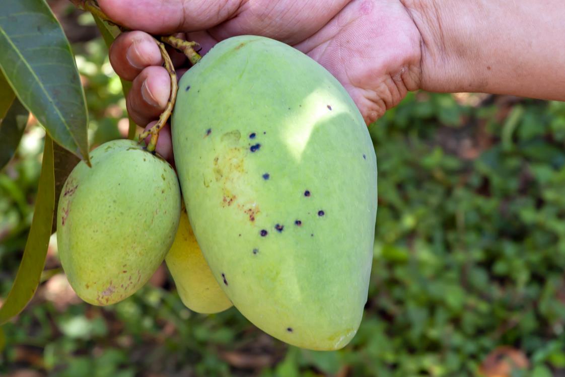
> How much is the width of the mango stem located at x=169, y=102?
roughly 0.3 centimeters
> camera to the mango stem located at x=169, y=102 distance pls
roughly 44.0 centimeters
